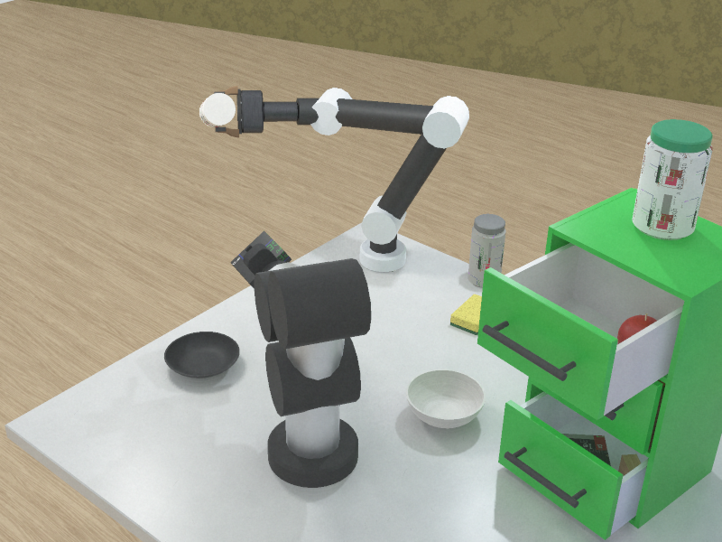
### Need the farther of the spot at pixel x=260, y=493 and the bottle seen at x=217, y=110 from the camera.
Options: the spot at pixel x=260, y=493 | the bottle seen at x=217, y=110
the bottle seen at x=217, y=110

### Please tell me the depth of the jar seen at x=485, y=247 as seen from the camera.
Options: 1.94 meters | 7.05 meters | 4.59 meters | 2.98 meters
1.94 meters

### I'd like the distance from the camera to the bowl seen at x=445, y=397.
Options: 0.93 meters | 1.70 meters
1.70 meters

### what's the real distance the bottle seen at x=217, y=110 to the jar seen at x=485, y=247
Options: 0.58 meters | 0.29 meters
0.58 meters

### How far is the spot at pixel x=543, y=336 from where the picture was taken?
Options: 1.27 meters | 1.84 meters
1.27 meters

